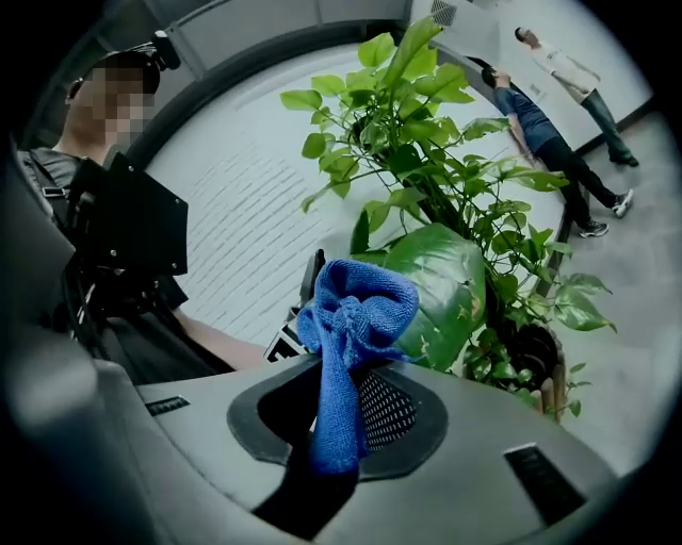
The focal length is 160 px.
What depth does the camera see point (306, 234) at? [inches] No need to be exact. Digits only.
32
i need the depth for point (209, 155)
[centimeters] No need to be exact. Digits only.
88
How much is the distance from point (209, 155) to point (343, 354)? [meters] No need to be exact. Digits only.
1.62
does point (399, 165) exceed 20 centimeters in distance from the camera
Yes
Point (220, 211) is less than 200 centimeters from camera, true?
Yes
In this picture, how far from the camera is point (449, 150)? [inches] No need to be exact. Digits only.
32
